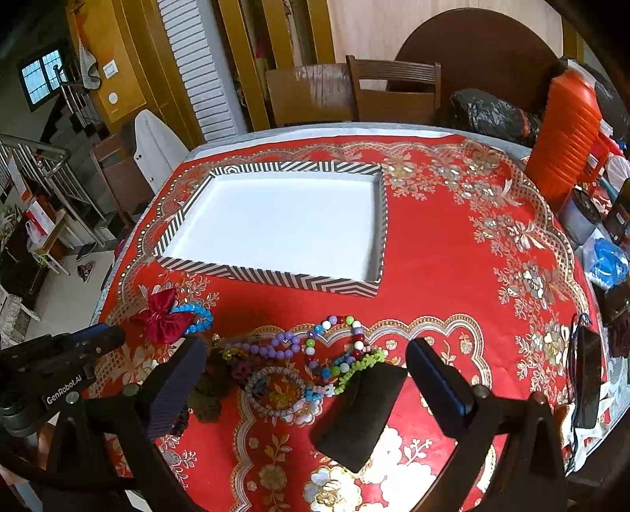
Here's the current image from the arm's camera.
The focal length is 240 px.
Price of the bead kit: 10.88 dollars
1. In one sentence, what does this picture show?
Robot gripper arms reach over a round table with a red floral tablecloth, where an empty white tray, beaded jewellery, a bow and assorted clutter are laid out.
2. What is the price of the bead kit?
The bead kit costs 10.88 dollars.
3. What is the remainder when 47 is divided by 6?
The remainder is 5
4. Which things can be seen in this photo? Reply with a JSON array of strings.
["table", "red floral tablecloth", "white tray with striped rim", "dark red bow", "beaded bracelets", "dark flat pouch-like item", "orange ribbed container", "wooden chairs", "black plastic bag", "blue plastic bag", "stair railing", "window", "black robot grippers"]
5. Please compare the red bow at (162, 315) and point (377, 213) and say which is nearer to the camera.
red bow at (162, 315)
